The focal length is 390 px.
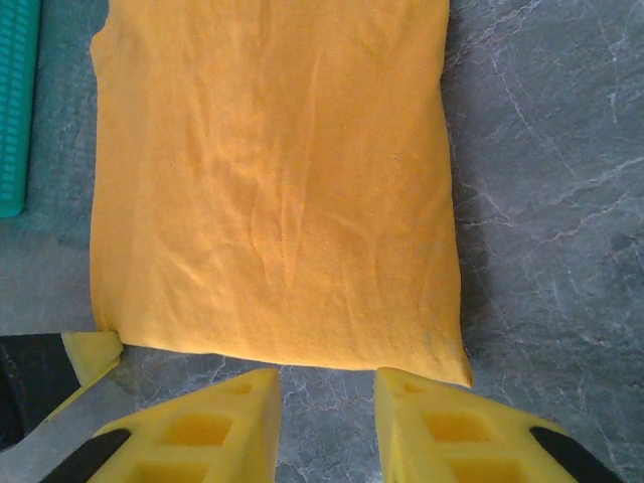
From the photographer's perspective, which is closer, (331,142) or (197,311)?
(331,142)

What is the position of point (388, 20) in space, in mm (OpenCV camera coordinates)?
(24, -84, 151)

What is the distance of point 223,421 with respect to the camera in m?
0.07

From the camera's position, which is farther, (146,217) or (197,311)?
(146,217)

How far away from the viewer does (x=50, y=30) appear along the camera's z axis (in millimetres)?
439

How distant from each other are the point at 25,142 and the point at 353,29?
45.9 cm

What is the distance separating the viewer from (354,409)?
16.0 cm

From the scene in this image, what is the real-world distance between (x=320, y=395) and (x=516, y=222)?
0.11 meters

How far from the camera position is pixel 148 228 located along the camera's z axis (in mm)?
234

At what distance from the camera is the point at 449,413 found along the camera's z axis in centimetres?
6.9

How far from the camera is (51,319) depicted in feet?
1.24

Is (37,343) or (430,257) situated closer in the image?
(430,257)

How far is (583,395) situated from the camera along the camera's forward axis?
0.11 meters

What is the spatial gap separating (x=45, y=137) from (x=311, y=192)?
1.360 feet

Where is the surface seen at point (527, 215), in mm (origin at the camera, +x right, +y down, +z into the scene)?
(64, -7, 125)

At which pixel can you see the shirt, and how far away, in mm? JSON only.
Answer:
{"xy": [272, 181], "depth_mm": 167}

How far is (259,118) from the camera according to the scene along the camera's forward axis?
17.4 centimetres

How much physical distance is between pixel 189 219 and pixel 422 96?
0.13 metres
